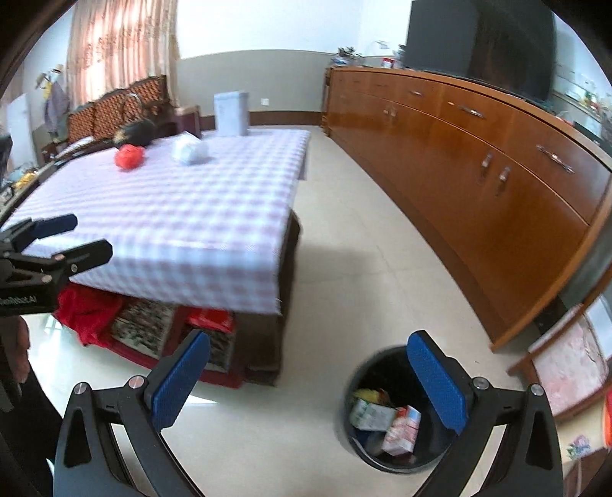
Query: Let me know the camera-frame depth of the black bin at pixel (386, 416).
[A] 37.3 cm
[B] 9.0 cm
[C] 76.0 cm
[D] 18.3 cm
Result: [A]
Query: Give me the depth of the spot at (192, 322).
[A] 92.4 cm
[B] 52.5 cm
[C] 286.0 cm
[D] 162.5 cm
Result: [B]
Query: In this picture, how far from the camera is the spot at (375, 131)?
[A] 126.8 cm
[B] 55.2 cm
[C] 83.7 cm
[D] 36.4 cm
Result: [A]
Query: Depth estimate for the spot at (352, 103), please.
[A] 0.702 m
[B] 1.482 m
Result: [B]
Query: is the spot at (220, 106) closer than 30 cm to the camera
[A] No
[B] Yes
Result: [A]
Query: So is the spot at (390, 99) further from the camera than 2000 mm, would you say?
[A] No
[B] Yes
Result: [A]
